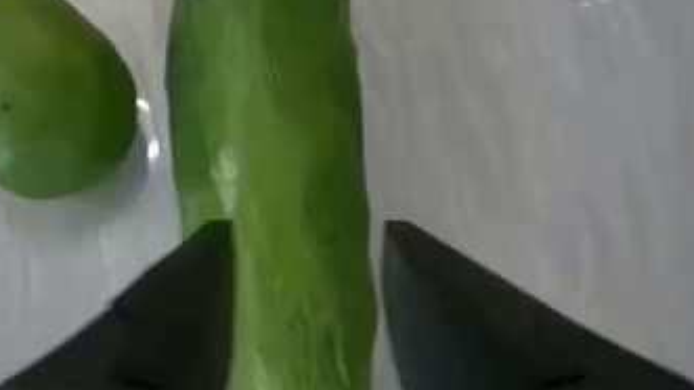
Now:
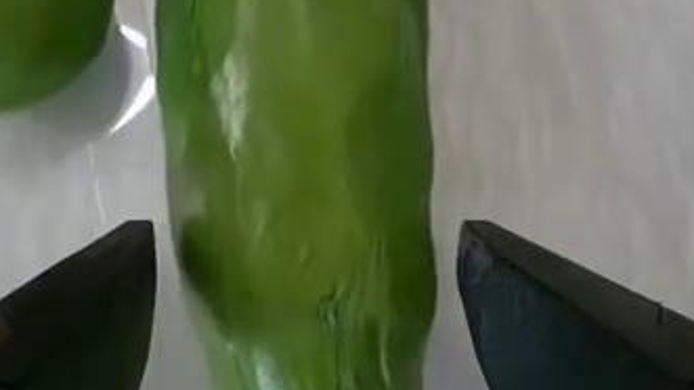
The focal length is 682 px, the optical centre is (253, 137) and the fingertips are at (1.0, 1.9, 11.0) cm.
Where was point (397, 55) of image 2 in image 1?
[339, 151]
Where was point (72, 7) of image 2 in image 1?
[112, 126]
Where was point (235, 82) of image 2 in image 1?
[228, 170]
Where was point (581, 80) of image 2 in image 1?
[493, 147]
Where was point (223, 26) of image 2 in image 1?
[218, 131]
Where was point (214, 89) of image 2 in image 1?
[213, 174]
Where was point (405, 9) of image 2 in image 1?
[345, 117]
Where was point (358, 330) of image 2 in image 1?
[320, 336]
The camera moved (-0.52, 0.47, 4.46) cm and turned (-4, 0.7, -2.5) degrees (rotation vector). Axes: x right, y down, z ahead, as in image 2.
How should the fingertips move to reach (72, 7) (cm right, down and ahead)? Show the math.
In image 1: (112, 126)
Lens distortion: small
Without the rotation = (112, 126) rotated by (4, -0.7, 2.5) degrees = (104, 72)
Parallax in y = 72 - 7 = 65 px
Pixels from centre = 72 - 137 = -65 px
Depth = (focal length * move down - pixels from centre * move ahead) / parallax = (682 * 0.47 - (-65) * 4.46) / 65 = (320.54 - (-289.9)) / 65 = 610.44 / 65 = 9.4 cm
Right of the camera = (x - centre x) * depth / focal length = (72 - 253) * 9.4 / 682 = -2.5 cm
Down from the camera = (y - centre y) * depth / focal length = (7 - 137) * 9.4 / 682 = -1.8 cm
Offset = (right, down, depth) - fingertips = (-2.5, -1.8, 9.4) - (1.0, 1.9, 11.0) = (-3.5, -3.7, -1.6) cm
Is that point where the fingertips would close? no
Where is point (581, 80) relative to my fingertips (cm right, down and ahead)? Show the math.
In image 1: (493, 147)
Lens distortion: small
Without the rotation = (493, 147) rotated by (4, -0.7, 2.5) degrees = (484, 110)
Parallax in x = 484 - 581 = -97 px
Pixels from centre = 484 - 253 = 231 px
Depth = (focal length * move right - pixels from centre * move ahead) / parallax = (682 * (-0.52) - 231 * 4.46) / (-97) = (-354.64 - 1030.26) / (-97) = -1384.9 / (-97) = 14.3 cm
Right of the camera = (x - centre x) * depth / focal length = (581 - 253) * 14.3 / 682 = 6.9 cm
Down from the camera = (y - centre y) * depth / focal length = (80 - 137) * 14.3 / 682 = -1.2 cm
Offset = (right, down, depth) - fingertips = (6.9, -1.2, 14.3) - (1.0, 1.9, 11.0) = (5.9, -3.1, 3.3) cm
Is that point where the fingertips would close? no
